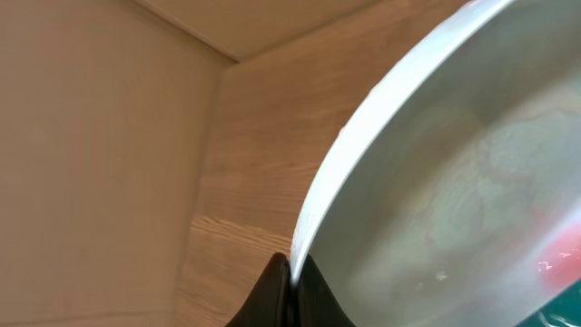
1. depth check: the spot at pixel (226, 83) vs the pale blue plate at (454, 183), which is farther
The spot at pixel (226, 83)
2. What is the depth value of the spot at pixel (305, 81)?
Around 52.8 cm
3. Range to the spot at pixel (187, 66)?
Around 68.9 cm
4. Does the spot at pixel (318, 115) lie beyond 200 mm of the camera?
Yes
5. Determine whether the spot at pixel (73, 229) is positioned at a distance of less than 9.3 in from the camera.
No
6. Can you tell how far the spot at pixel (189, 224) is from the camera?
Around 69.0 cm
